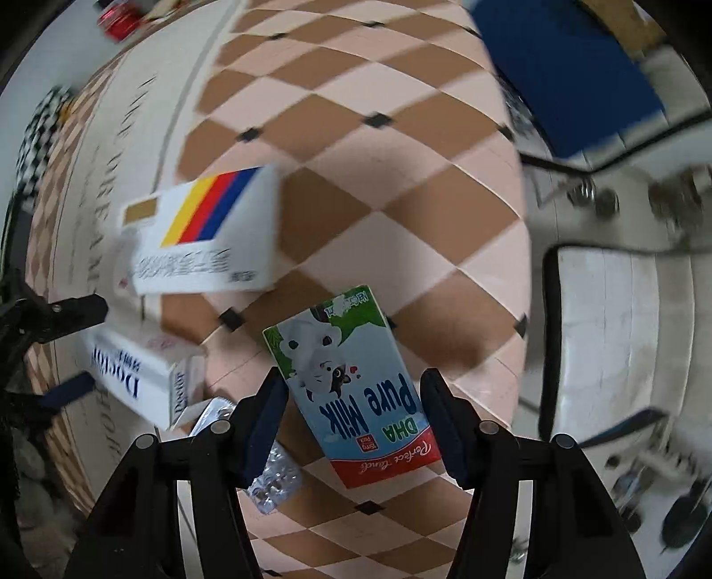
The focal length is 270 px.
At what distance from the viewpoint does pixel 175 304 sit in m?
0.153

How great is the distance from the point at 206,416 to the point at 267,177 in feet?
0.492

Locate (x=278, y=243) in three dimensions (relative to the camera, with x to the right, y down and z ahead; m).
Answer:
(-0.042, -0.032, 0.146)

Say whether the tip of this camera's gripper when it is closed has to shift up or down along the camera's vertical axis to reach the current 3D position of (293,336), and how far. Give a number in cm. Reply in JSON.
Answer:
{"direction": "up", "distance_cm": 2.4}

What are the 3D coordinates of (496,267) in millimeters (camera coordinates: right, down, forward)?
(76, -18, 133)

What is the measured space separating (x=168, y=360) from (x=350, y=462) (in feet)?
0.353

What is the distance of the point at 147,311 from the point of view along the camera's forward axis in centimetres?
15.6

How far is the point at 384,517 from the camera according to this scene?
0.140 metres

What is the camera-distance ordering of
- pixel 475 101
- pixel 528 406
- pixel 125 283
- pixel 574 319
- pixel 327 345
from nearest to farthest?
pixel 327 345, pixel 475 101, pixel 125 283, pixel 574 319, pixel 528 406

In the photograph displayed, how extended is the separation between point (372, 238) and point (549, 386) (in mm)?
530

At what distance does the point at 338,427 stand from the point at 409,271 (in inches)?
3.26

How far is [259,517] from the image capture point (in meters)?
0.149

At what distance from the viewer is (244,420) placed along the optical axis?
76 millimetres

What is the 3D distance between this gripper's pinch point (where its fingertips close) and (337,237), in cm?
7.2

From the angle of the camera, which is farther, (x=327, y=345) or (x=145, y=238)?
(x=145, y=238)

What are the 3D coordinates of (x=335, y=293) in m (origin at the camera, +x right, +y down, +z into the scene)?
(-0.010, -0.004, 0.142)

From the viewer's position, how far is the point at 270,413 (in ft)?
0.285

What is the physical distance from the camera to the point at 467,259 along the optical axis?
134 mm

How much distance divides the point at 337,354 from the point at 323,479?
106mm

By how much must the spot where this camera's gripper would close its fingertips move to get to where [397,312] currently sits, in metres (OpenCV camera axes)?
(0.021, -0.031, 0.010)

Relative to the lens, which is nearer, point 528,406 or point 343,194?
point 343,194

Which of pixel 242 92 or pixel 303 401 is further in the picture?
pixel 242 92

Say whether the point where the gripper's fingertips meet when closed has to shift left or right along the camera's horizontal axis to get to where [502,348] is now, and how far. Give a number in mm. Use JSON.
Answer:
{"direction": "right", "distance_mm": 79}

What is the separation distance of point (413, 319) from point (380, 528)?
148 millimetres

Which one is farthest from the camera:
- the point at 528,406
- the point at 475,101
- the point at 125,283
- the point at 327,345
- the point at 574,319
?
the point at 528,406

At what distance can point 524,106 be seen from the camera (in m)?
0.396

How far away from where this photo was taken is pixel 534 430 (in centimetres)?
80.3
